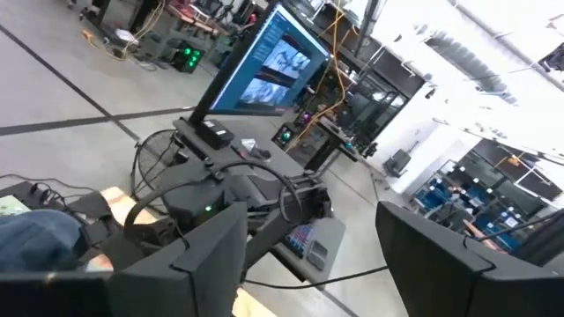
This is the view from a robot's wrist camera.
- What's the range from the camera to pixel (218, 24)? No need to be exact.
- 5.2 m
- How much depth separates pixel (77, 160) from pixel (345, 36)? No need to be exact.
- 3.0 m
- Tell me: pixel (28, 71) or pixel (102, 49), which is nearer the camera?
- pixel (28, 71)
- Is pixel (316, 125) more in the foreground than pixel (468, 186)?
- yes
